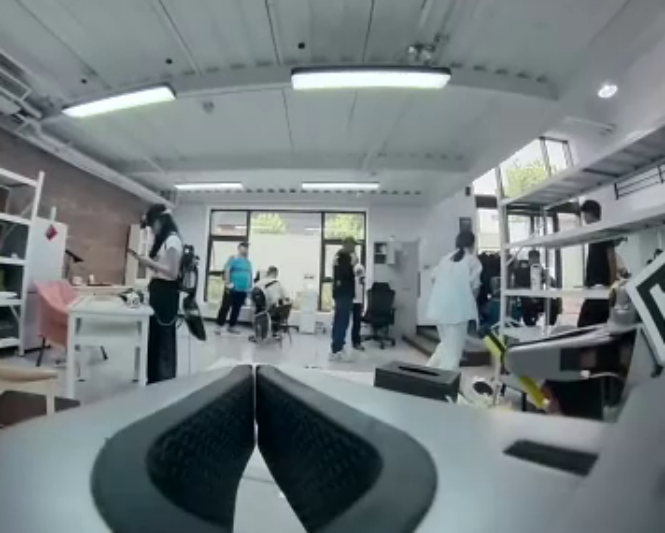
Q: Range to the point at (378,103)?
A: 2757 mm.
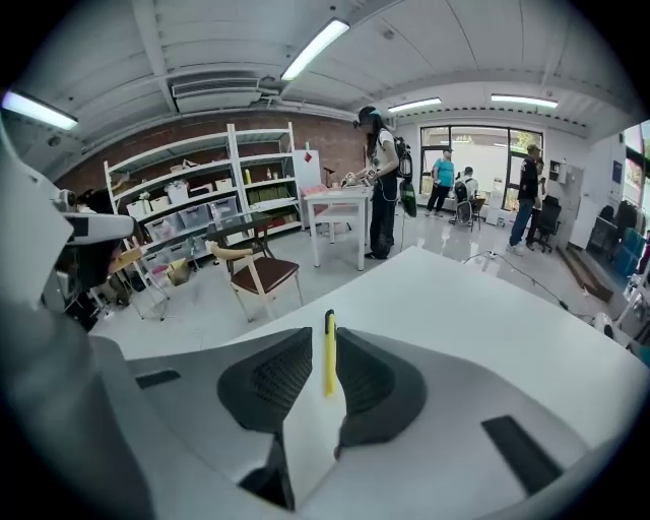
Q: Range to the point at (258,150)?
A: 2466 mm.
